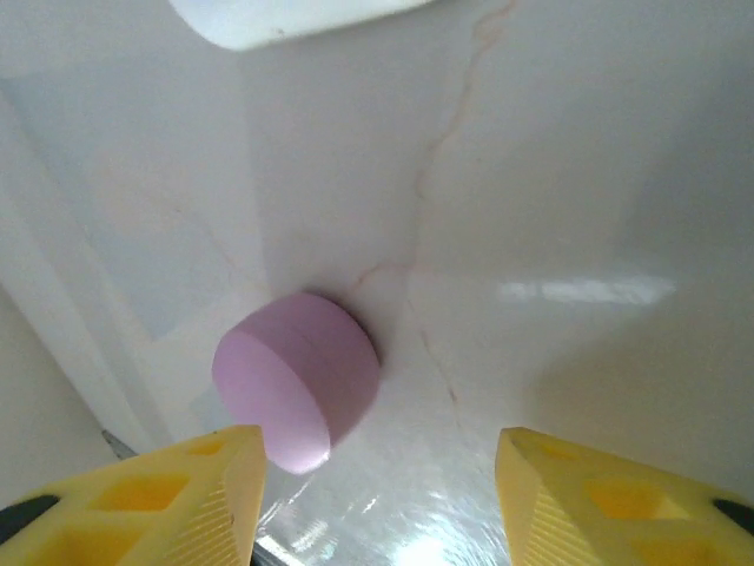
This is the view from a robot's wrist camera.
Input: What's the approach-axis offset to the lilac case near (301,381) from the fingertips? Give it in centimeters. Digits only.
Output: 0.9
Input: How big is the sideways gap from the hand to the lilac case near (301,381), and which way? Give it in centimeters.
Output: 1.7 to the left
